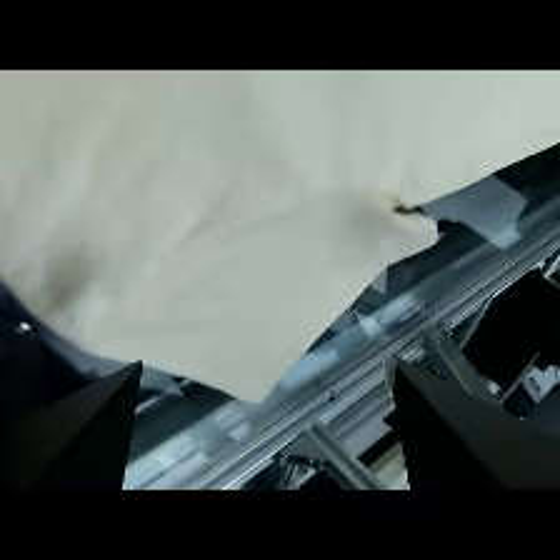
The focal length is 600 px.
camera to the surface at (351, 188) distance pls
about 32.7 cm
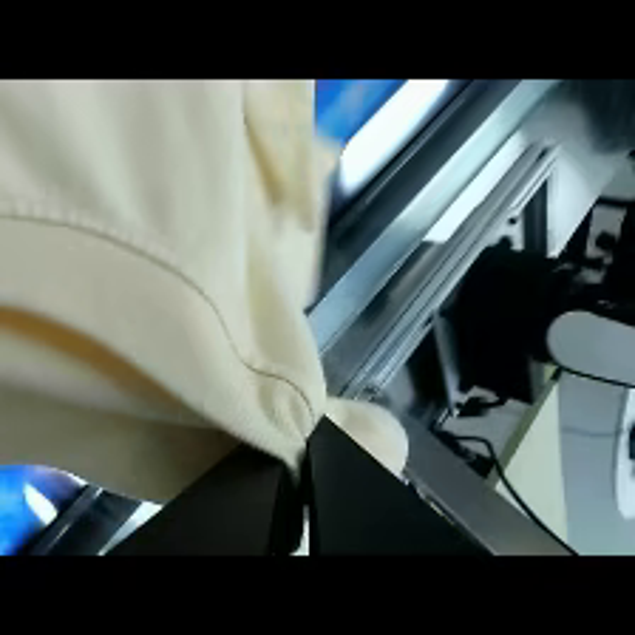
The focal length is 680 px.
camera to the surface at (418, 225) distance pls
about 54.1 cm
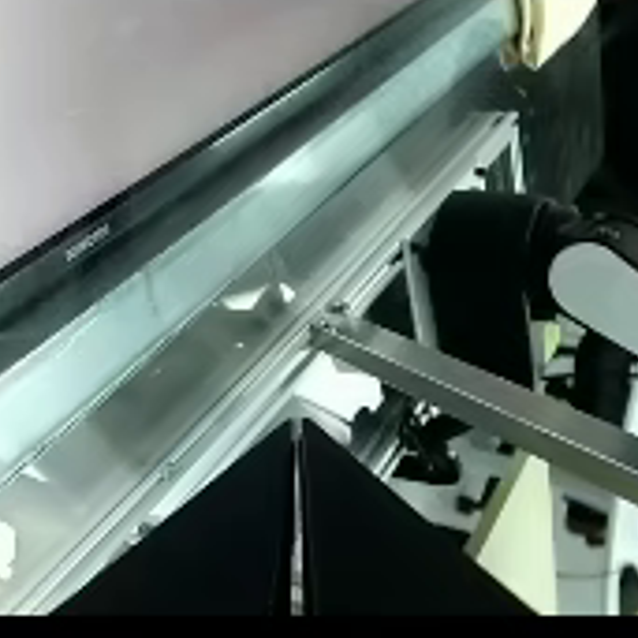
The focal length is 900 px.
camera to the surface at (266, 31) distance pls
about 48.6 cm
